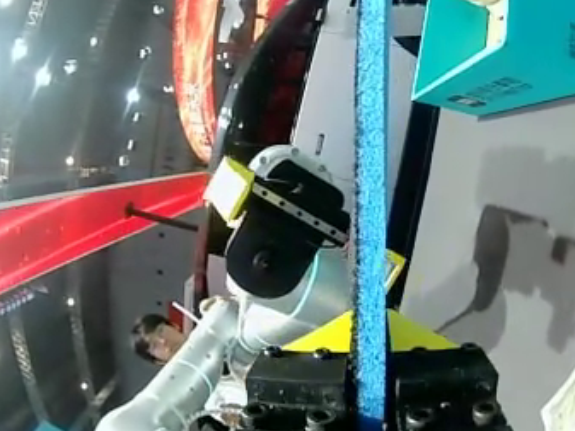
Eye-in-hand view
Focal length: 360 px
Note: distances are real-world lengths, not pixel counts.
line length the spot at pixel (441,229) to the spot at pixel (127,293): 24.4 feet
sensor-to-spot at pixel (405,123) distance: 8.2 feet
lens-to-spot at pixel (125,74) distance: 18.8 feet
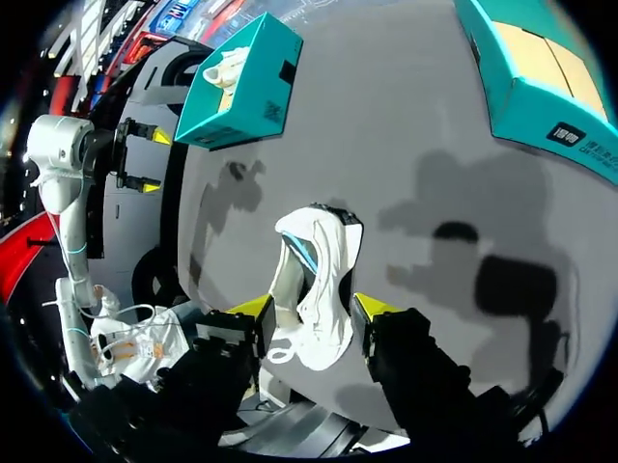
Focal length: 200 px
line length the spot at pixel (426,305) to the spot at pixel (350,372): 0.7 feet
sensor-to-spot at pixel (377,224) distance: 1.0 feet
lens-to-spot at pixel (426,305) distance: 0.8 feet
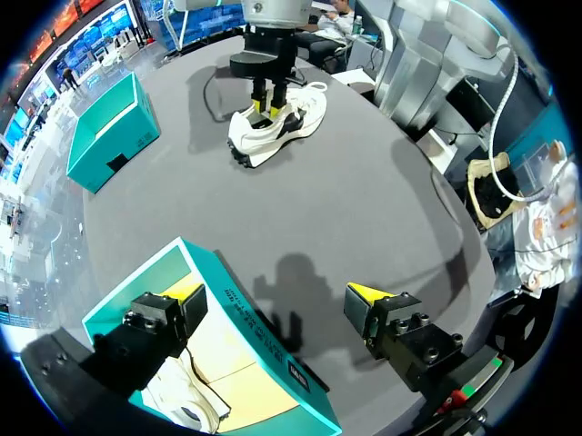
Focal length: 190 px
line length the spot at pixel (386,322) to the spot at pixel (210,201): 1.3 feet
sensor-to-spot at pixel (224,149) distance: 1.4 feet
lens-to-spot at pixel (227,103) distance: 1.6 feet
